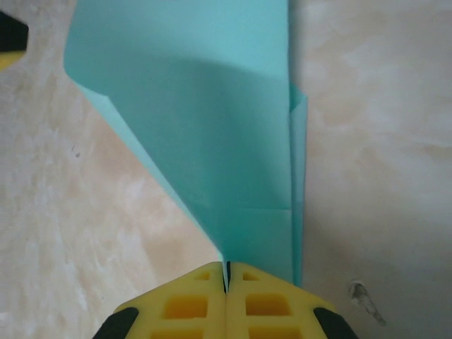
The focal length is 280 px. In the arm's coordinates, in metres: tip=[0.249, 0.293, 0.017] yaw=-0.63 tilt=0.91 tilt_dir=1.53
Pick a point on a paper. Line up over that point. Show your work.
Paper: pixel (205, 127)
Where the gripper would land: (240, 275)
Gap right in the image ≈ -0.012 m
Gap up in the image ≈ 0.058 m
Image right, in the arm's axes = (cos(yaw), sin(yaw)) = (cos(-0.63), sin(-0.63)) = (0.808, -0.589)
Image up, in the arm's axes = (-sin(yaw), cos(yaw)) = (0.589, 0.808)
Move = gap right × image right + gap up × image up = -0.012 × (0.808, -0.589) + 0.058 × (0.589, 0.808) = (0.024, 0.054) m
Goal = tip + move = (0.249, 0.293) + (0.024, 0.054) = (0.273, 0.347) m
Length of the move = √(0.024² + 0.054²) = 0.059 m
Lined up before the move (within 0.02 m)? 0.059 ≥ 0.02, so no
